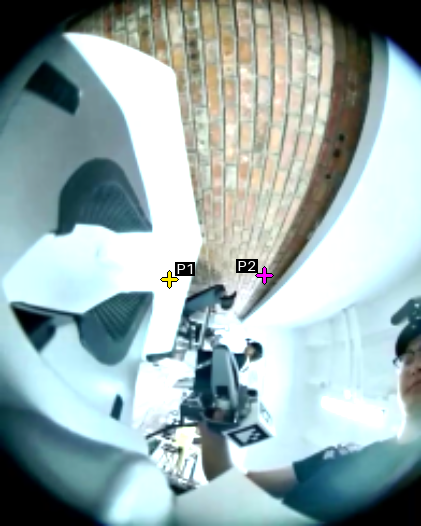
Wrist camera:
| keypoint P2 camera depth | 110 cm |
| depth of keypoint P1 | 42 cm |
